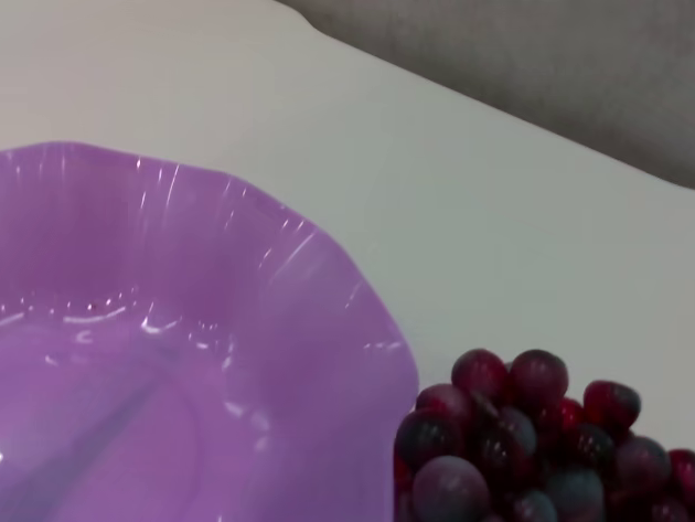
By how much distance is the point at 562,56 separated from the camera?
20.57 inches

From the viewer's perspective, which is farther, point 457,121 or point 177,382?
point 457,121

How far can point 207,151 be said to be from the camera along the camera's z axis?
1.345 ft

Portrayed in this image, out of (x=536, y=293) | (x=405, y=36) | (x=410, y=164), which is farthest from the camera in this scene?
(x=405, y=36)

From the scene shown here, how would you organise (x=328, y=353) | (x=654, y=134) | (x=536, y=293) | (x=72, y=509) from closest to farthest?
(x=72, y=509) < (x=328, y=353) < (x=536, y=293) < (x=654, y=134)

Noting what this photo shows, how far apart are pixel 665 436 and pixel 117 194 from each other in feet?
0.84

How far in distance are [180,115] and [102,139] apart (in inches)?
2.37

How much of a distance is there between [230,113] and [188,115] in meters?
0.03

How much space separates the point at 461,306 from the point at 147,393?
161 mm

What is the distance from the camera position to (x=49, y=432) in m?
0.23

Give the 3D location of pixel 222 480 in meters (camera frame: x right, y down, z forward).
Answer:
(-0.043, 0.076, 0.233)

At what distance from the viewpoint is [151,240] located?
28.0 centimetres

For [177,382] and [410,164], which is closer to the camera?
[177,382]

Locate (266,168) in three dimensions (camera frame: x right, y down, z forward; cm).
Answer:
(-5.0, -5.7, 40.9)

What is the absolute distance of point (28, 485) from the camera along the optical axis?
21.9 centimetres

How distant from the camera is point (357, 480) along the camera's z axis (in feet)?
0.65

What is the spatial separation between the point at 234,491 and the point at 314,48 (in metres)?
0.44

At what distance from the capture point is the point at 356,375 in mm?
233

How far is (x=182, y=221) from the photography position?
0.28 metres

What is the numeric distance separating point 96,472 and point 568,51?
451mm

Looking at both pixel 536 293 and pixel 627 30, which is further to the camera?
pixel 627 30

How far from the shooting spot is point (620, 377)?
1.053ft

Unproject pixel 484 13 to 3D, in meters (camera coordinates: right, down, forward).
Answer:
(0.111, -0.199, 0.542)
